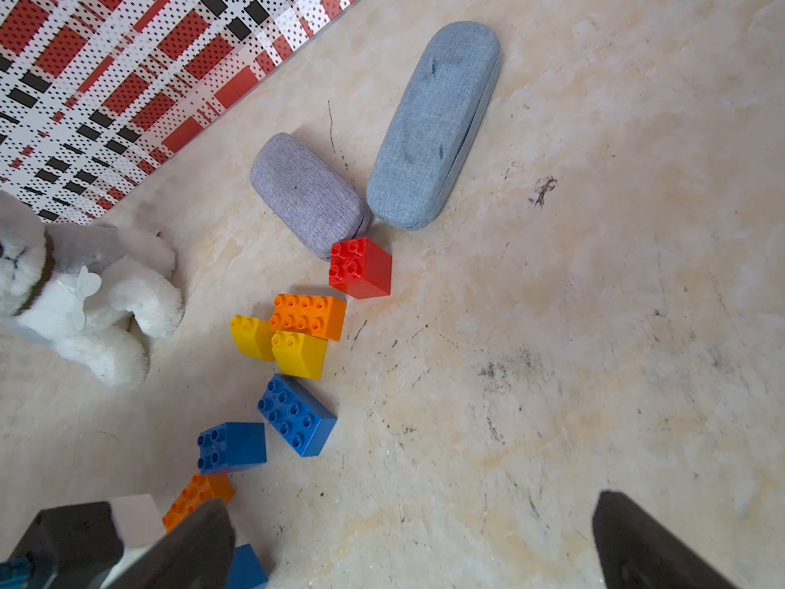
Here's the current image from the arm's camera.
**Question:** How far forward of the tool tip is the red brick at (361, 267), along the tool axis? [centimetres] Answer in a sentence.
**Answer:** Depth-wise, along the approach, the red brick at (361, 267) lies in front of the fingers by 20.1 centimetres.

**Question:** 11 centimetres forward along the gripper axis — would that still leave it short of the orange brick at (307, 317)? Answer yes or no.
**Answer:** yes

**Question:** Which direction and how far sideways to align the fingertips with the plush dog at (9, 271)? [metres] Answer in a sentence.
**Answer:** The left/right displacement of the plush dog at (9, 271) relative to the tool tip is 0.316 metres to the left.

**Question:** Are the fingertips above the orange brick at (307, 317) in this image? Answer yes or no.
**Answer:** No.

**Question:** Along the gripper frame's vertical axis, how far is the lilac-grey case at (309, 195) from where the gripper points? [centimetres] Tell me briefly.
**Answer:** Move 2.5 centimetres up.

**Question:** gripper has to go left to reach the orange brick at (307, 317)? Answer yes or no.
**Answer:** yes

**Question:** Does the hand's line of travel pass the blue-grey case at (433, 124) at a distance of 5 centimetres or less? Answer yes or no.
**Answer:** no

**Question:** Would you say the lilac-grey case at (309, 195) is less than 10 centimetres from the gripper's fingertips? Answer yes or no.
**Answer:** no

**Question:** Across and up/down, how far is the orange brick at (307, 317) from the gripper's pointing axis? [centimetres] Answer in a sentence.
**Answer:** The gripper should go 8.6 centimetres to the left and 5.8 centimetres down.

